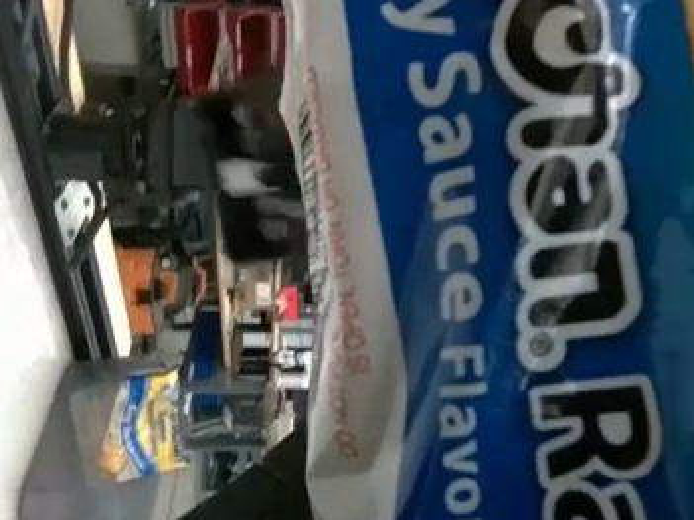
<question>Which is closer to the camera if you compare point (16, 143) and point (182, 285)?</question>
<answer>Point (16, 143) is closest.</answer>
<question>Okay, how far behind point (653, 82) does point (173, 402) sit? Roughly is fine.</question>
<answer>59 cm farther.</answer>
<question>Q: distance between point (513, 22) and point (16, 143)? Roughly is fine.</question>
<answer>Somewhere around 53 cm.</answer>
